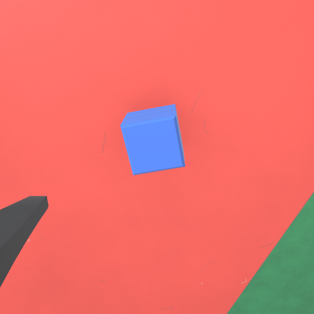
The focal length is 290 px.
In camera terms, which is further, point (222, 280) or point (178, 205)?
point (222, 280)

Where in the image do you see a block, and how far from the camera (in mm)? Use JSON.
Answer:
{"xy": [153, 139], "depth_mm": 141}

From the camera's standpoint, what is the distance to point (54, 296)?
0.726 feet

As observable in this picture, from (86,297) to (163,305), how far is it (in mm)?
59

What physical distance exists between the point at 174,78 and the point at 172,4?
0.114 feet

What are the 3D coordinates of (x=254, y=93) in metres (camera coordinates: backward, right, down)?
(-0.156, 0.053, -0.035)

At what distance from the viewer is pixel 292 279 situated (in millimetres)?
996

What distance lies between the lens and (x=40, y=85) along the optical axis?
0.527 feet

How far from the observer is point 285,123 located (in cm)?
16.2

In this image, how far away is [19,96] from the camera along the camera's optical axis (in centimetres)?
16.4

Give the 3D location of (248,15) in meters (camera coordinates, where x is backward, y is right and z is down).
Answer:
(-0.142, 0.045, -0.070)

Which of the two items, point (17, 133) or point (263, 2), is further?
point (17, 133)

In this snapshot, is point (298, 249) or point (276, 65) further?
point (298, 249)

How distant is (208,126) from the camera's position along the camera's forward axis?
6.49 inches

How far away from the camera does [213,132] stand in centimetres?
16.6

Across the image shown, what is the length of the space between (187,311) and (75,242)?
10.1cm

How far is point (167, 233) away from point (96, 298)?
0.263 feet

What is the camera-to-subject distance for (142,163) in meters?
0.146
